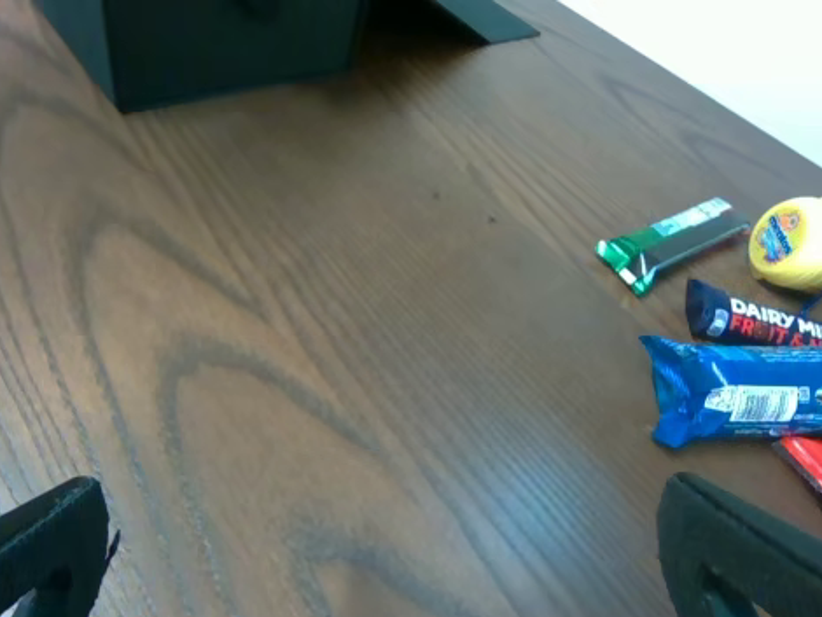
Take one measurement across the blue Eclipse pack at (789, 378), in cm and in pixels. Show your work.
Physical size ≈ 4.1 cm
Edge pixels: (789, 346), (789, 434)
Size in pixels = 434 - 346 = 88 px
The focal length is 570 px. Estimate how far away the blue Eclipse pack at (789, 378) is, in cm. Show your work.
Distance = focal length × physical size / size in pixels = 570 × 4.1 / 88 = 26.6 cm
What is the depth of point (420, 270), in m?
0.308
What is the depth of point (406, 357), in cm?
26.9
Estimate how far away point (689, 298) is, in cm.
33.2
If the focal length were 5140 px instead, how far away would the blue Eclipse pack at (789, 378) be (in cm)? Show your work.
Distance = focal length × physical size / size in pixels = 5140 × 4.1 / 88 = 239.5 cm
